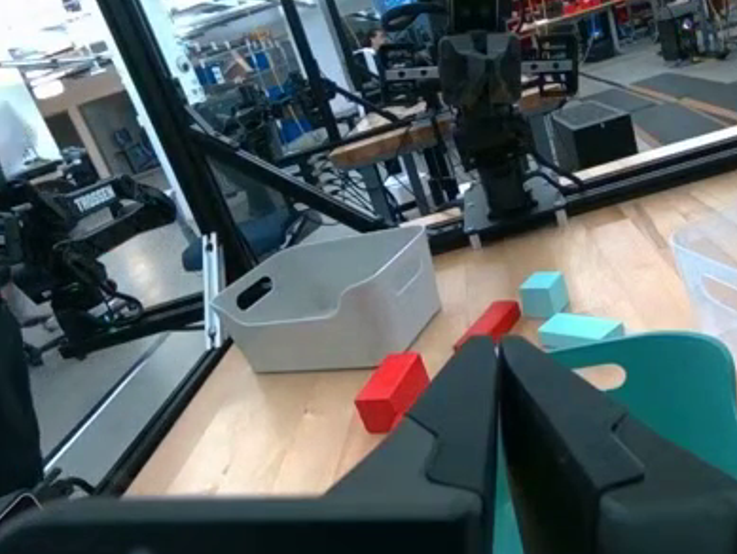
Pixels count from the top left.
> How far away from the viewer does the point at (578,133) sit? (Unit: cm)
222.8
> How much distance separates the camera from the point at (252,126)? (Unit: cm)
203.3
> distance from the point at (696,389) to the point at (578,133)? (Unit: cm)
214.6
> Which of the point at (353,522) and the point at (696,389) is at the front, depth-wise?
point at (353,522)
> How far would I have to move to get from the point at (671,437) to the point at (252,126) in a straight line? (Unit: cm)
191.0
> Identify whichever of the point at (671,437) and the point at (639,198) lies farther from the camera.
point at (639,198)
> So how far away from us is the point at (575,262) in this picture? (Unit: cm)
57.5
